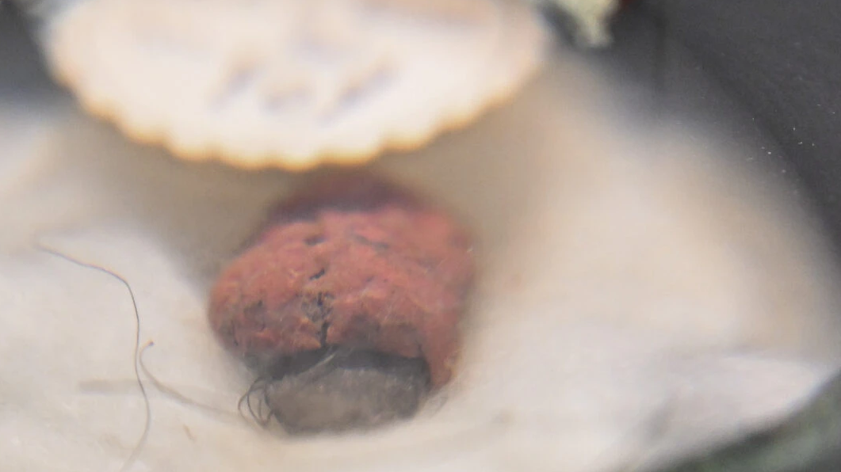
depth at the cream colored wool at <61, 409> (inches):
3.7
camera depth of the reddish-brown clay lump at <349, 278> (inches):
4.2
